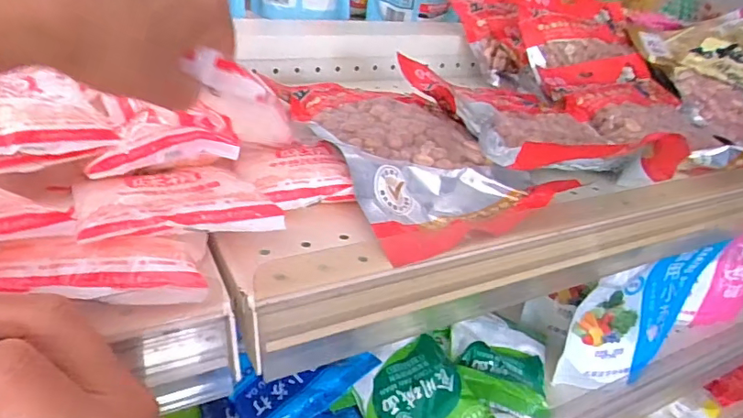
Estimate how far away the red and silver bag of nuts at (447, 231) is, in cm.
39.2
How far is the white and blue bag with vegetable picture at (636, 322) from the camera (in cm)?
54.5
